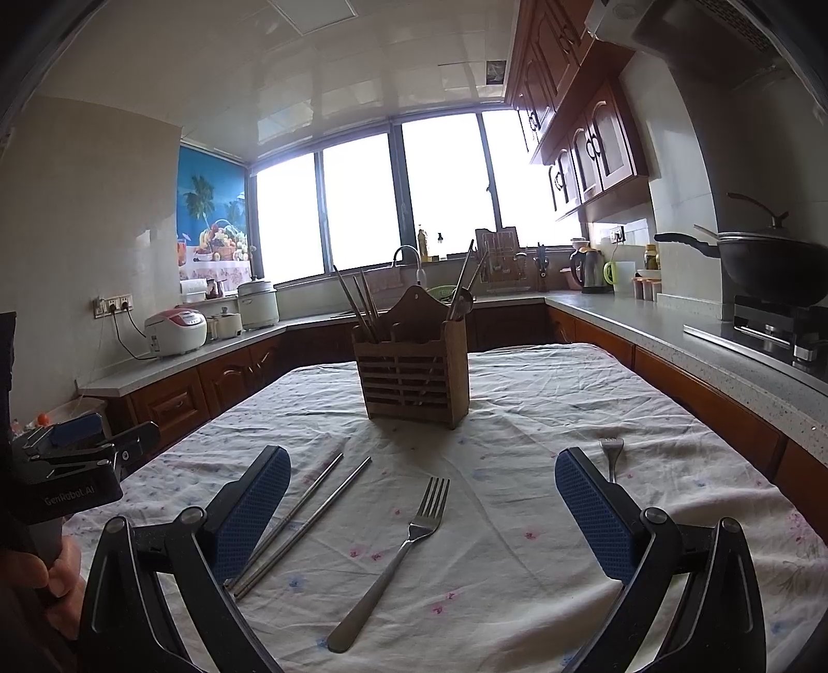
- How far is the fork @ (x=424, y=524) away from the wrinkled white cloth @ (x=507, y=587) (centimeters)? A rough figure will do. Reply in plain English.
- The wrinkled white cloth @ (x=507, y=587) lies at a distance from the fork @ (x=424, y=524) of about 9 centimeters.
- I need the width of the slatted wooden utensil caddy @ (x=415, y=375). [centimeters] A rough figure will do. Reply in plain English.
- The real width of the slatted wooden utensil caddy @ (x=415, y=375) is roughly 16 centimeters.
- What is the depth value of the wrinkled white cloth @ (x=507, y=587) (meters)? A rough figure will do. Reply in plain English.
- The depth of the wrinkled white cloth @ (x=507, y=587) is 0.16 meters.
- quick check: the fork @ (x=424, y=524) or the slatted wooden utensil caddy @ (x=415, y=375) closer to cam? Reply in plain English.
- In the comparison between the fork @ (x=424, y=524) and the slatted wooden utensil caddy @ (x=415, y=375), the closer to the camera is the fork.
